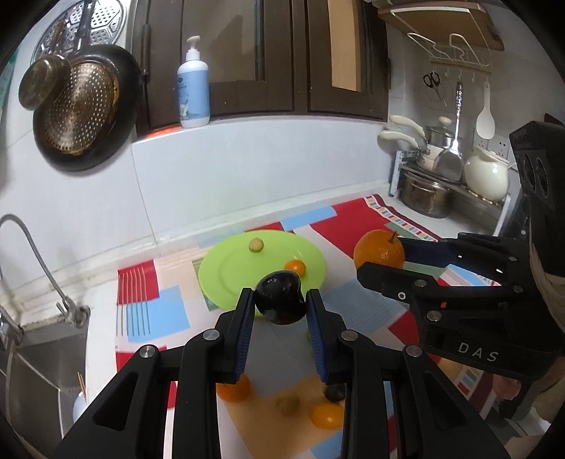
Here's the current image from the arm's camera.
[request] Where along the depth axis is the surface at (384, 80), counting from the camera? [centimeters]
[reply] 52.8cm.
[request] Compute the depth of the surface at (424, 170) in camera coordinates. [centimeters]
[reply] 53.3cm.
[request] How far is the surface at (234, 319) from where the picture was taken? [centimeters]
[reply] 9.5cm.
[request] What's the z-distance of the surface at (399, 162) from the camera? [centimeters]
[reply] 59.3cm.
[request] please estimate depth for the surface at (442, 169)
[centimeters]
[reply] 47.6cm.
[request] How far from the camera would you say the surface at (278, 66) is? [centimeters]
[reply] 38.7cm.
